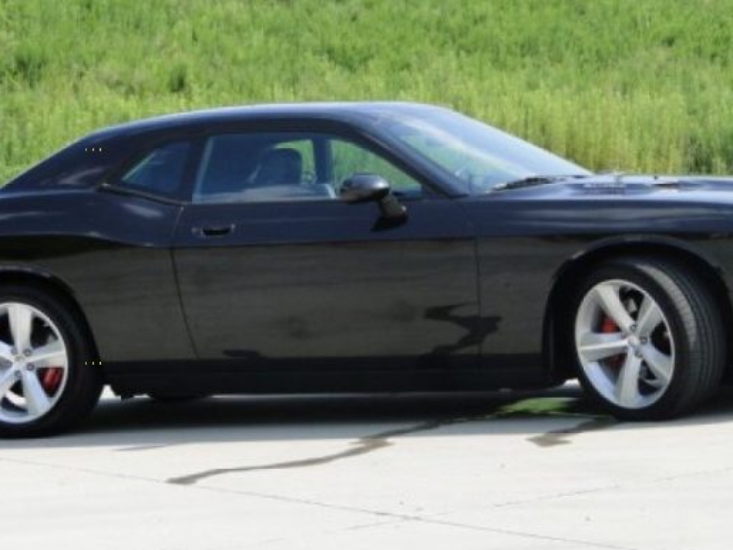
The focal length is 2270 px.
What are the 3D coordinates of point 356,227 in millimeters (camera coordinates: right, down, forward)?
(-45, -216, 10267)

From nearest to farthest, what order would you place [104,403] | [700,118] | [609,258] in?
[609,258], [104,403], [700,118]

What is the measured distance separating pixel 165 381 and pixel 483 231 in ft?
5.55

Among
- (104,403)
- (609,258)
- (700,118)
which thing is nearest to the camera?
(609,258)

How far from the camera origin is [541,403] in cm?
1082

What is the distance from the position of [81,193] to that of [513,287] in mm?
2203

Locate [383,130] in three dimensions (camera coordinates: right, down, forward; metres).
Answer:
(0.08, -0.67, 10.56)

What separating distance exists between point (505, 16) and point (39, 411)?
145 ft

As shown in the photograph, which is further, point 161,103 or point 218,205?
point 161,103

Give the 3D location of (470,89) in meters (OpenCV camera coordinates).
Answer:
(1.73, -3.10, 37.89)

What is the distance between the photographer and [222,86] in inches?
1811

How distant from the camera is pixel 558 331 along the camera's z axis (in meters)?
10.1

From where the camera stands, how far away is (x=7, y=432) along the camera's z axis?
1076 cm

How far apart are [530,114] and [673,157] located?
2.38 m

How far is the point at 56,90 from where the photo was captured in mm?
44755

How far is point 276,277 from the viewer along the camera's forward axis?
1037 centimetres

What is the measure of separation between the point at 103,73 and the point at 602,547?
40.5 m

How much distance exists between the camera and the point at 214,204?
10.6 meters

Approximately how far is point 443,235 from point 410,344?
509 millimetres

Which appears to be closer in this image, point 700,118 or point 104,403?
point 104,403

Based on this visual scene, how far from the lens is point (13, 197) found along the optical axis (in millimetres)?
10920

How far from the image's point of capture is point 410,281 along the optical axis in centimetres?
1018
